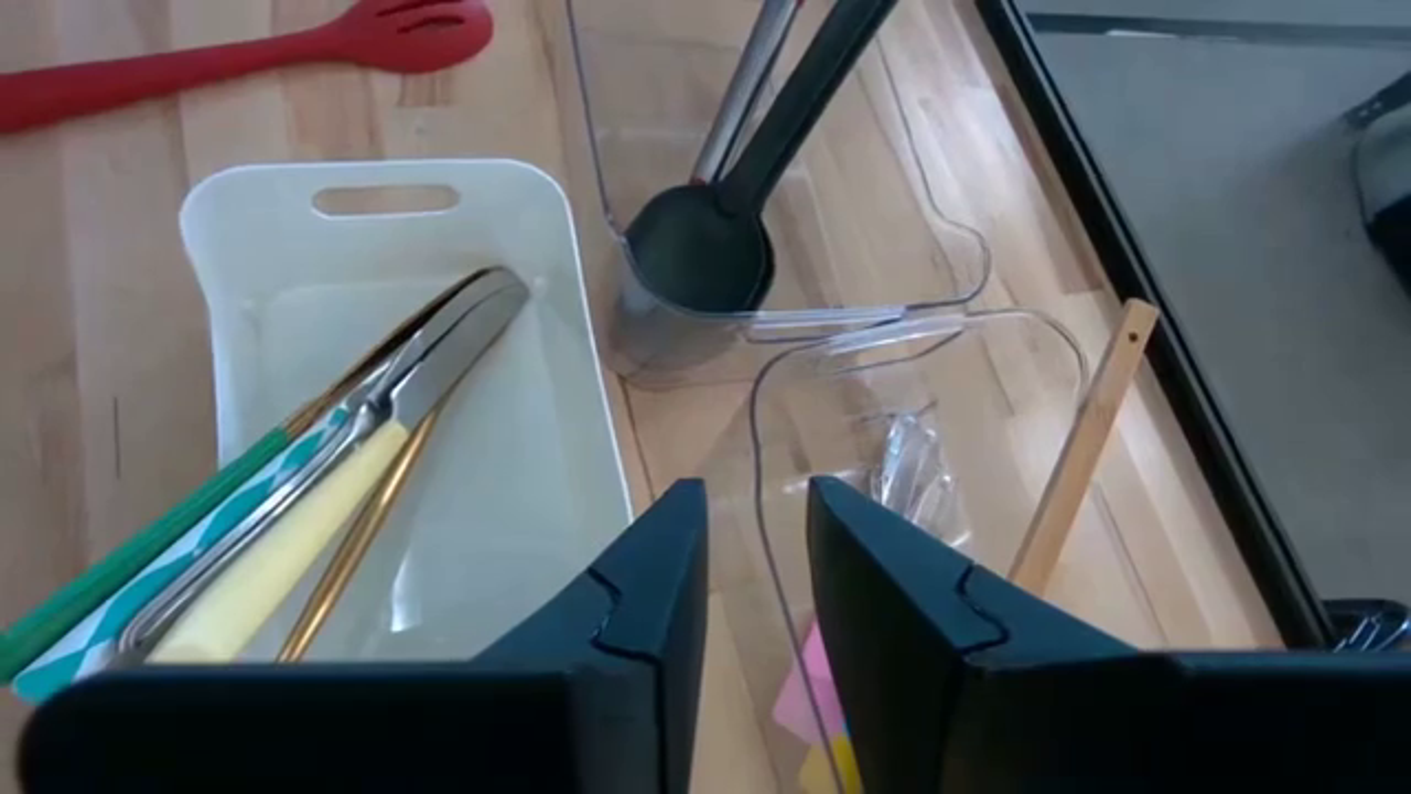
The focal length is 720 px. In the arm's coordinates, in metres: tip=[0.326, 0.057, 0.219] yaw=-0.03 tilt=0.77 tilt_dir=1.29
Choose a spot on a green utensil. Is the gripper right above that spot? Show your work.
Green utensil: pixel (133, 550)
Spot straight below the gripper: (602, 623)
Offset right in the image ≈ -0.149 m
Offset up in the image ≈ 0.011 m
Image right, in the arm's axes = (cos(yaw), sin(yaw)) = (cos(-0.03), sin(-0.03)) = (1.000, -0.030)
Image up, in the arm's axes = (-sin(yaw), cos(yaw)) = (0.030, 1.000)
Move = offset right · image right + offset up · image up = -0.149 · (1.000, -0.030) + 0.011 · (0.030, 1.000) = (-0.149, 0.015) m
New position = tip + move = (0.326, 0.057) + (-0.149, 0.015) = (0.177, 0.072) m
Distance to move = √((-0.149)² + 0.015²) = 0.150 m
Lined up (within 0.02 m)? 0.150 ≥ 0.02, so no
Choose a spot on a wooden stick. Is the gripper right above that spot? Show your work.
Wooden stick: pixel (1094, 442)
Spot straight below the gripper: (602, 623)
Offset right in the image ≈ 0.204 m
Offset up in the image ≈ 0.075 m
Image right, in the arm's axes = (cos(yaw), sin(yaw)) = (cos(-0.03), sin(-0.03)) = (1.000, -0.030)
Image up, in the arm's axes = (-sin(yaw), cos(yaw)) = (0.030, 1.000)
Move = offset right · image right + offset up · image up = 0.204 · (1.000, -0.030) + 0.075 · (0.030, 1.000) = (0.206, 0.069) m
New position = tip + move = (0.326, 0.057) + (0.206, 0.069) = (0.532, 0.126) m
Distance to move = √(0.206² + 0.069²) = 0.217 m
Lined up (within 0.02 m)? 0.217 ≥ 0.02, so no
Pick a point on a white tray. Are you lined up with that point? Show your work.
White tray: pixel (263, 210)
Spot straight below the gripper: (602, 623)
Offset right in the image ≈ -0.145 m
Offset up in the image ≈ 0.141 m
Image right, in the arm's axes = (cos(yaw), sin(yaw)) = (cos(-0.03), sin(-0.03)) = (1.000, -0.030)
Image up, in the arm's axes = (-sin(yaw), cos(yaw)) = (0.030, 1.000)
Move = offset right · image right + offset up · image up = -0.145 · (1.000, -0.030) + 0.141 · (0.030, 1.000) = (-0.141, 0.145) m
New position = tip + move = (0.326, 0.057) + (-0.141, 0.145) = (0.185, 0.202) m
Distance to move = √((-0.141)² + 0.145²) = 0.202 m
Lined up (within 0.02 m)? 0.202 ≥ 0.02, so no
